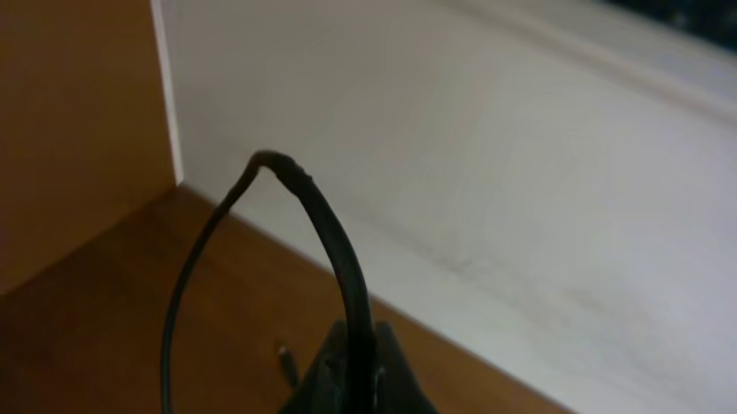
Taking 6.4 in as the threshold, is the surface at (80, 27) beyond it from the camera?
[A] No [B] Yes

[B] Yes

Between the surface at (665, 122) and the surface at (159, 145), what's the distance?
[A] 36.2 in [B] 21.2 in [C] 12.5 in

[B] 21.2 in

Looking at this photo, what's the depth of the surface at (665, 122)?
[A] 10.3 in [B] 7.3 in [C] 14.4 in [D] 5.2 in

[A] 10.3 in

